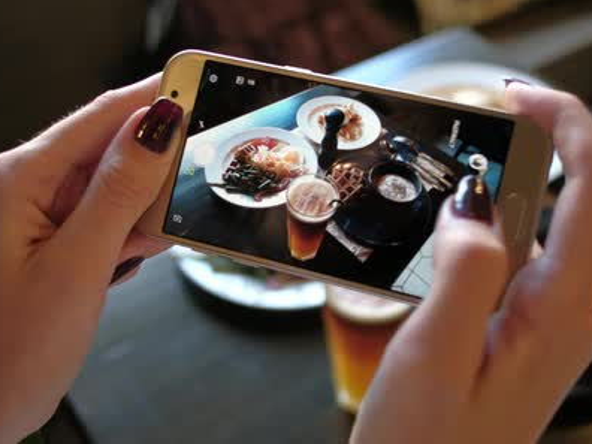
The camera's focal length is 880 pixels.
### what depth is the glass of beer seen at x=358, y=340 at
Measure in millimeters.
Around 801 millimeters.

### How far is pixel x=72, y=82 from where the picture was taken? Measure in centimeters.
Around 151.1 centimeters.

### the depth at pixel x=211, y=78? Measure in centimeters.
Around 77.9 centimeters.

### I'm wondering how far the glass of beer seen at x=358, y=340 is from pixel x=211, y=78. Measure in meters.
Around 0.270 meters.

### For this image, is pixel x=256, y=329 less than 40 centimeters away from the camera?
No.

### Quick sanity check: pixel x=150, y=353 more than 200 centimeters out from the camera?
No.

